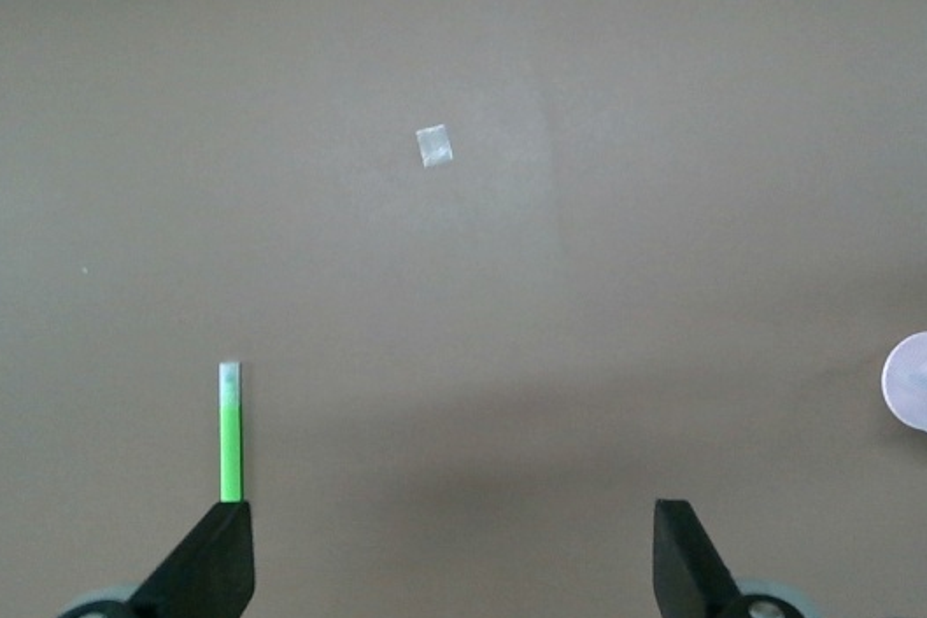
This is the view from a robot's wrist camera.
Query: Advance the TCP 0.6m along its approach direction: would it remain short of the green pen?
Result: No
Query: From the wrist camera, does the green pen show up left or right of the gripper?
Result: Left
